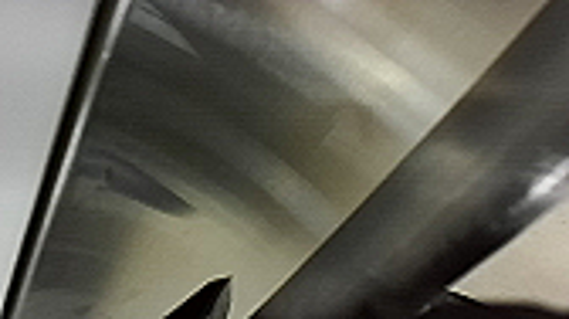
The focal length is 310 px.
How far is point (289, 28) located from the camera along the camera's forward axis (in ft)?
0.474

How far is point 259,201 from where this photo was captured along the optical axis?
22.3 centimetres

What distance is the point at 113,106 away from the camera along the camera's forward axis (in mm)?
143

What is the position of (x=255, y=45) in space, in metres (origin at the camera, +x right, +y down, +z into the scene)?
(-0.013, -0.053, 0.144)

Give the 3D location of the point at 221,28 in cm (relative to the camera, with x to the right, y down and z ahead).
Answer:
(-2.7, -5.7, 13.3)

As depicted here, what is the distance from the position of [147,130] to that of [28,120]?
4.7 centimetres

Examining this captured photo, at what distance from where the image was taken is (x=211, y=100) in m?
0.156

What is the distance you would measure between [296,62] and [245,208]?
11.6cm

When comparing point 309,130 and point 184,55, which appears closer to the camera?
point 184,55

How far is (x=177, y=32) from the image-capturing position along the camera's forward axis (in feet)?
0.420

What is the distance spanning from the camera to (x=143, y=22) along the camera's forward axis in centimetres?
12.1

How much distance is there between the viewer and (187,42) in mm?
132

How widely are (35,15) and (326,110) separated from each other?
0.136 metres

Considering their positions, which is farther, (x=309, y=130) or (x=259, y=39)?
(x=309, y=130)

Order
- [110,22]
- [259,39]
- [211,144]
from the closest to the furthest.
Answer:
[110,22]
[259,39]
[211,144]

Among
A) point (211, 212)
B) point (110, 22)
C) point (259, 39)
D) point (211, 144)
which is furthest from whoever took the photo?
point (211, 212)

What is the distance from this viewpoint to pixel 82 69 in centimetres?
12.9

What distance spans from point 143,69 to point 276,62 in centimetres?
6.1

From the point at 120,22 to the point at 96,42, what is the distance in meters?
0.014

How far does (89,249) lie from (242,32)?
176 millimetres

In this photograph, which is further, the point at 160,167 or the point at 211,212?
the point at 211,212

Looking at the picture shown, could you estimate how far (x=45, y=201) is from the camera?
0.165 m

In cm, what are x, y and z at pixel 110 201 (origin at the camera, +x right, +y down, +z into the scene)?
(-10.3, 2.6, 18.3)
